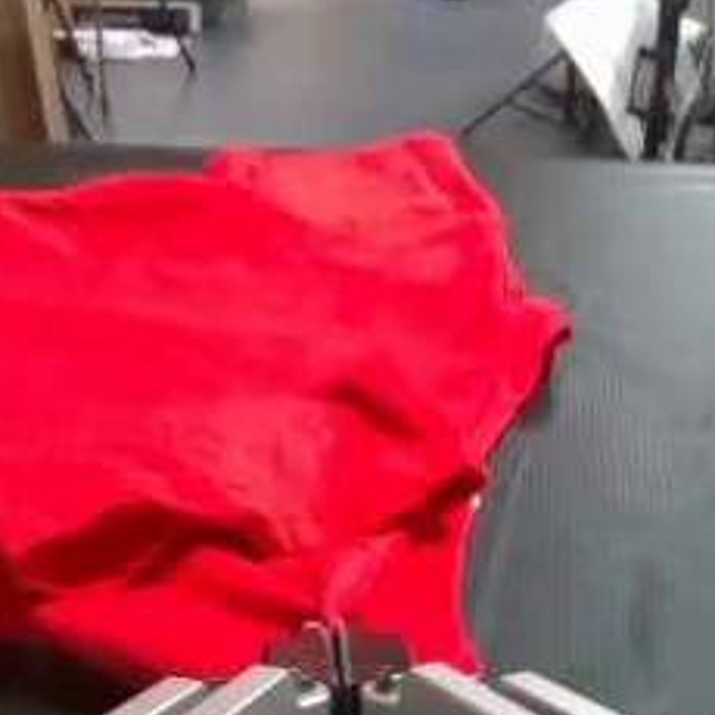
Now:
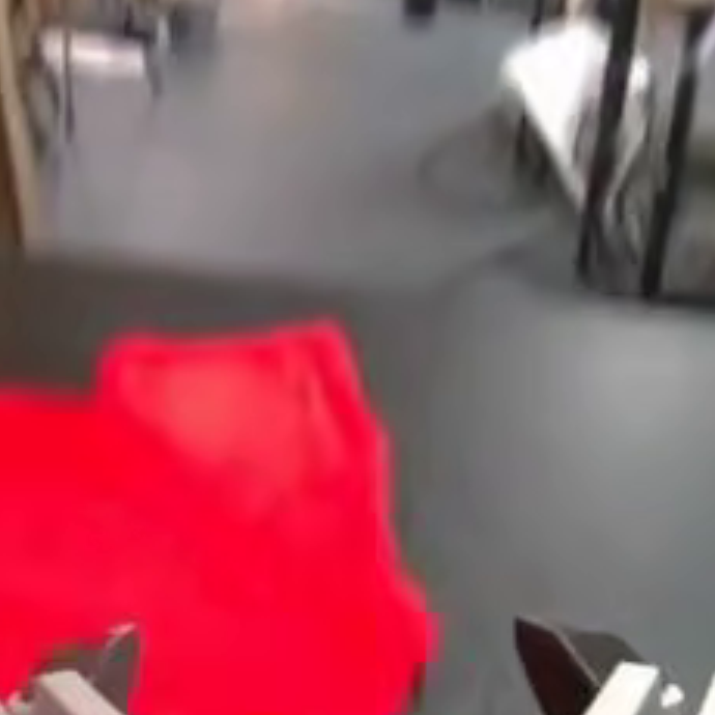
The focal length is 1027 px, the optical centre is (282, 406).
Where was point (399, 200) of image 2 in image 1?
hidden
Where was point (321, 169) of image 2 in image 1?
[362, 138]
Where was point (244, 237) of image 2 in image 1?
hidden
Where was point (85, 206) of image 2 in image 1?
hidden
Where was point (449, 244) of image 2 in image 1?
hidden
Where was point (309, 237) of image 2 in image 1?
hidden
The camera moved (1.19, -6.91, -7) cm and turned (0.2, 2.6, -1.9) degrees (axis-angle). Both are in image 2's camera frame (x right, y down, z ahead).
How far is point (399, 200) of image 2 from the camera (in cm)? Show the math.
In image 1: hidden, so can't triangulate
Estimated depth ≈ 350.7 cm
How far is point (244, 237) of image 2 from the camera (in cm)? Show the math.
In image 1: hidden, so can't triangulate
Estimated depth ≈ 320.4 cm
